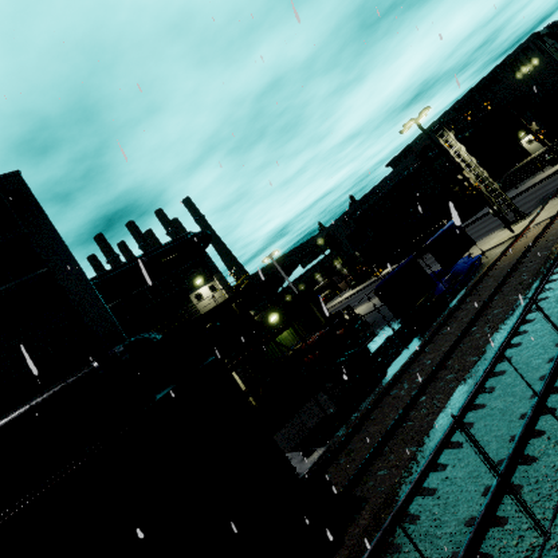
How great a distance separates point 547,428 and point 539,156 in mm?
55851

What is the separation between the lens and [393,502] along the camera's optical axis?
10.5 metres

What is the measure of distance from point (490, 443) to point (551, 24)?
90.2 metres

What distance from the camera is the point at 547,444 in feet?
30.0

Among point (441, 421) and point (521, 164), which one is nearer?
point (441, 421)

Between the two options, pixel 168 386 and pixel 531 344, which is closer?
pixel 168 386

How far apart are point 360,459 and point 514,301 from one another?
30.4 feet

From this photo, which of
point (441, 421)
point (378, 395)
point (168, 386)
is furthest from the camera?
point (378, 395)

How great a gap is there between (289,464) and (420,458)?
349cm

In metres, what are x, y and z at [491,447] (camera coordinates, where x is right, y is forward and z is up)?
(4.43, 10.13, -3.56)

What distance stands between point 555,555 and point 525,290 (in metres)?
13.3

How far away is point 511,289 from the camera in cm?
1946

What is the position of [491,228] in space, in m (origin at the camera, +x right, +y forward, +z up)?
(17.94, 39.76, 4.50)

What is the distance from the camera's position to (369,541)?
979 centimetres

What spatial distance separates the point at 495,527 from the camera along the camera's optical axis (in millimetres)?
7968

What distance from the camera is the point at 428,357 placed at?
712 inches

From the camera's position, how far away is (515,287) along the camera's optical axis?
63.5ft

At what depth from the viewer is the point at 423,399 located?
1465 centimetres

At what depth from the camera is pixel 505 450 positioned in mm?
9766

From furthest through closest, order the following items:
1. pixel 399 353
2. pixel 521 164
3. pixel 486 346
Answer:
pixel 521 164 > pixel 399 353 > pixel 486 346

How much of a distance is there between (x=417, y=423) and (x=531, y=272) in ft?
33.9

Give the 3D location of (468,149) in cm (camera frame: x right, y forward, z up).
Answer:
(2678, 6533, 1891)

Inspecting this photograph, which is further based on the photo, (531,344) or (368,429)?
(368,429)
